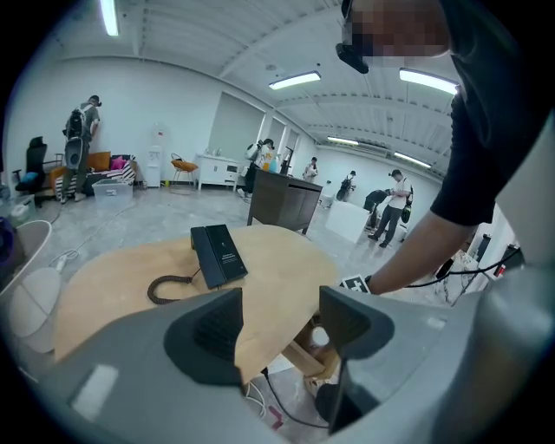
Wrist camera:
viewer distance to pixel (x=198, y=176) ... 2.62 metres
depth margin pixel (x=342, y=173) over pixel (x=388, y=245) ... 2.19 metres
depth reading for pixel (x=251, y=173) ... 3.38 metres
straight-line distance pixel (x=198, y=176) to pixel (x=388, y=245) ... 4.82 metres
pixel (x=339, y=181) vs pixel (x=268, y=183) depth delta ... 3.69 metres
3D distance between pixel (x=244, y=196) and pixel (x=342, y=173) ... 4.10 metres
